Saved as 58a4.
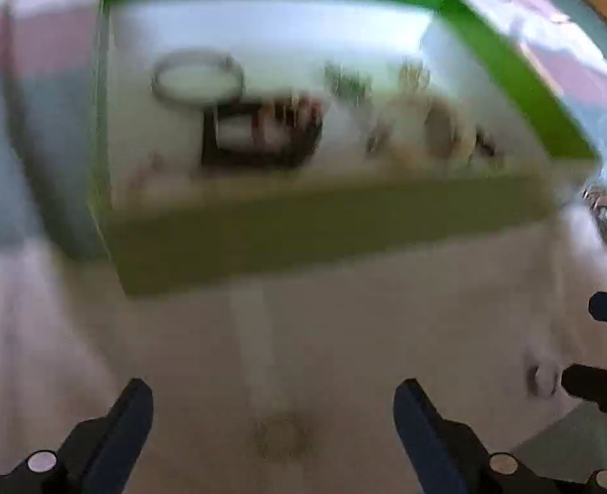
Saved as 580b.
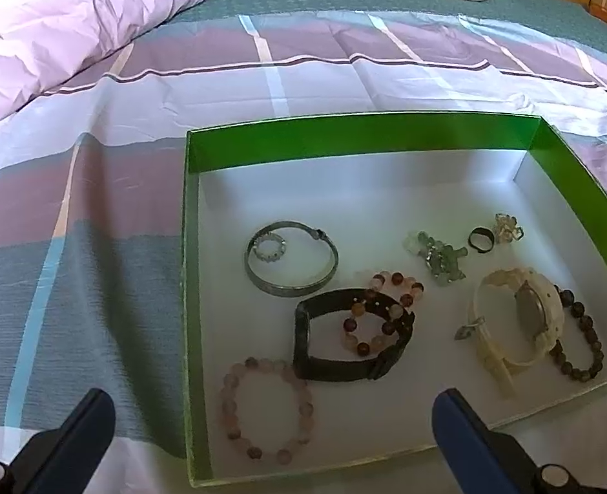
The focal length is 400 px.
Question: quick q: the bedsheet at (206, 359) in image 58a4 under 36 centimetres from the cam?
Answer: yes

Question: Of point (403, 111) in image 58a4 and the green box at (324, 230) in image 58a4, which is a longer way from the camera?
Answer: point (403, 111) in image 58a4

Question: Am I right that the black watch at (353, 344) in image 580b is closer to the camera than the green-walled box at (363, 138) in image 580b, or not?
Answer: yes

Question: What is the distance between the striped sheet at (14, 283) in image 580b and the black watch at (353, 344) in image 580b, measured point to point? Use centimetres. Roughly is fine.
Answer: about 25 centimetres

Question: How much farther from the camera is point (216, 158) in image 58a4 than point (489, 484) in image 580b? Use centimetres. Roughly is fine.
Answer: 12 centimetres

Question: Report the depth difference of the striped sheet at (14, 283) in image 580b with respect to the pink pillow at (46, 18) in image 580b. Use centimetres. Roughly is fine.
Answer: about -15 centimetres

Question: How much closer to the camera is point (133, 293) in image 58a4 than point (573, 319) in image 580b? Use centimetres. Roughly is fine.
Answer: 7 centimetres

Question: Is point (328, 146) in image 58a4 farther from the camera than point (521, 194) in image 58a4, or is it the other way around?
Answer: point (328, 146) in image 58a4

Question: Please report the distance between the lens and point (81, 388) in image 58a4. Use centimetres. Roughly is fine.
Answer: about 14 centimetres

